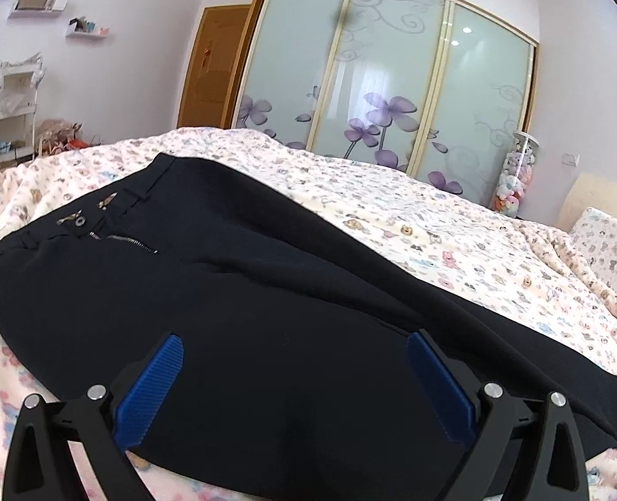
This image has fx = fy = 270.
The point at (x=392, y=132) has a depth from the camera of 195.8 cm.
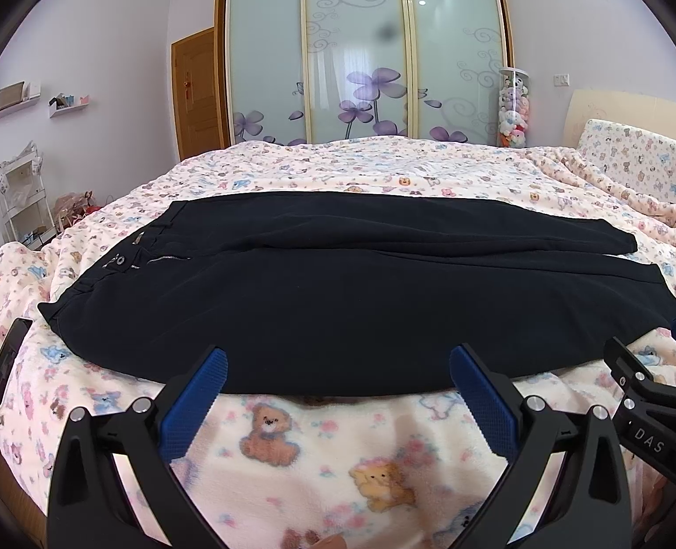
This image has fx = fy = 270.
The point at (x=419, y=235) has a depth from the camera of 29.9 cm.
